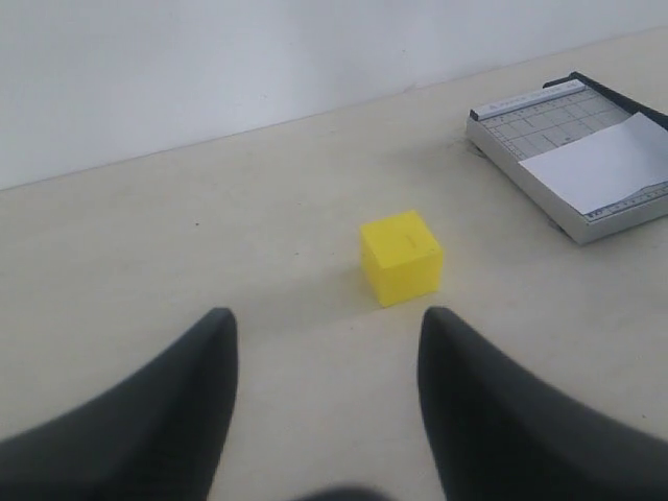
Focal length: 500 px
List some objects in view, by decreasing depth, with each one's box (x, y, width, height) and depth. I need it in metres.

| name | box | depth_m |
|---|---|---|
| paper cutter | [467, 72, 201, 172] | 0.624 |
| white paper sheet | [521, 114, 147, 100] | 0.565 |
| yellow cube | [360, 211, 83, 96] | 0.464 |

